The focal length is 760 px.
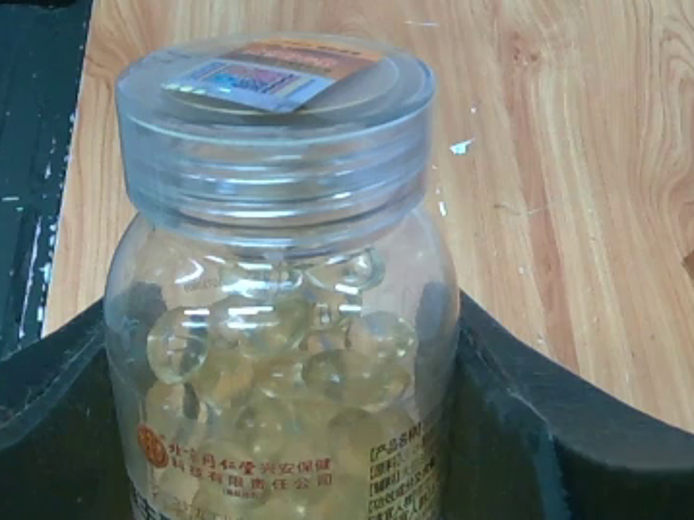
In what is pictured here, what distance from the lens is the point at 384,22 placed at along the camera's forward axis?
1.551 ft

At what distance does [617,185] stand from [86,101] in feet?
1.03

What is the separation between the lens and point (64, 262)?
1.301 ft

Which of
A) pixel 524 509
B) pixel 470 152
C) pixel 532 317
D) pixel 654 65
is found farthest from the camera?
pixel 654 65

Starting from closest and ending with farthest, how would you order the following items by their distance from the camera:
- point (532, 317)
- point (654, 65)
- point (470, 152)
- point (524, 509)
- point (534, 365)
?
point (524, 509), point (534, 365), point (532, 317), point (470, 152), point (654, 65)

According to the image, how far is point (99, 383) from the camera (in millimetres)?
105

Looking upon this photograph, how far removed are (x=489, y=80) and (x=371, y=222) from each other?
39.9 centimetres

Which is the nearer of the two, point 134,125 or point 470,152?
point 134,125

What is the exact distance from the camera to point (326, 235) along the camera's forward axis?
0.08 metres

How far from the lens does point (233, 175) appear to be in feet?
0.25

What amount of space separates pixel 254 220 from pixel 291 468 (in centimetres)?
3.0

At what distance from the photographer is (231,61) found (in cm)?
8.9

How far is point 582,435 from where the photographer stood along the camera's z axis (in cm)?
7.5

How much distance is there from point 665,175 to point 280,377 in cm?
40.7

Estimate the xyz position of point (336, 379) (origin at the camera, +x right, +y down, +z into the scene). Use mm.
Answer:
(-1, 13, 87)

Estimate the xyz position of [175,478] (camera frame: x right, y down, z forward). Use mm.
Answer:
(-21, 27, 95)

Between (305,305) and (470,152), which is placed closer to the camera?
(305,305)

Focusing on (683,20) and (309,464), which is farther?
(683,20)

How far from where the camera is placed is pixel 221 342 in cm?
8.5

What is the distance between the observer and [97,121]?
43.1 cm

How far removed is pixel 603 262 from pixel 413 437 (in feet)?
1.13

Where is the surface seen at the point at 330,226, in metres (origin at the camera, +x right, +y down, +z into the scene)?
(-0.002, -0.004, 0.082)

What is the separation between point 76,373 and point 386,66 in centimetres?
5.5
